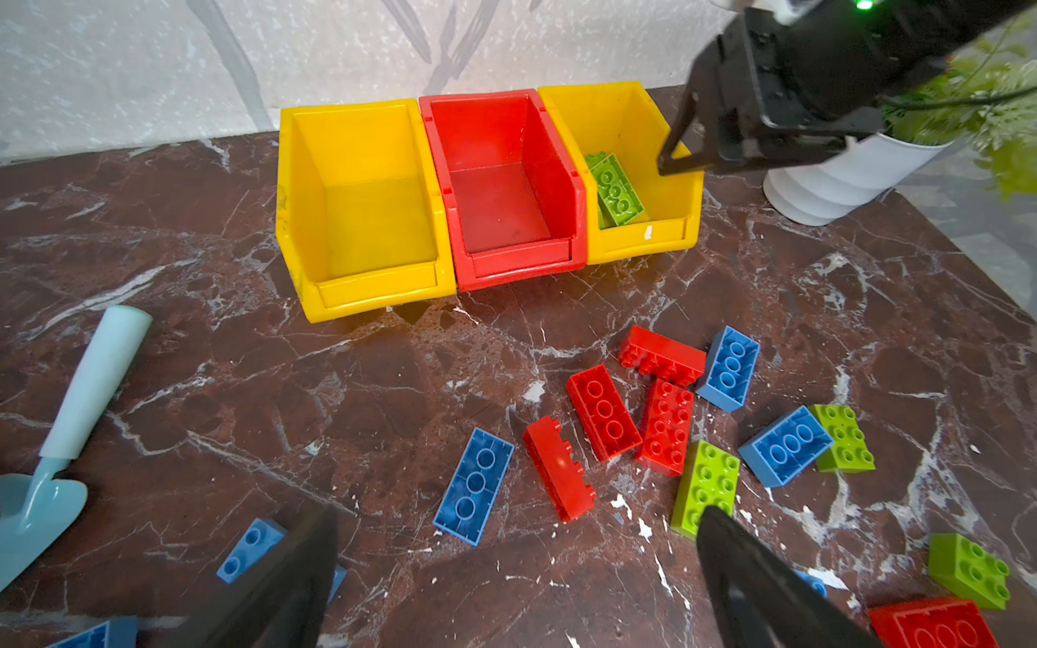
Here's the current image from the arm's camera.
the yellow bin located at 362,214 breadth (centimetres)	12.1
the yellow bin located at 362,214 span (centimetres)	18.2
true width of the blue lego located at 462,514 (centimetres)	3.2
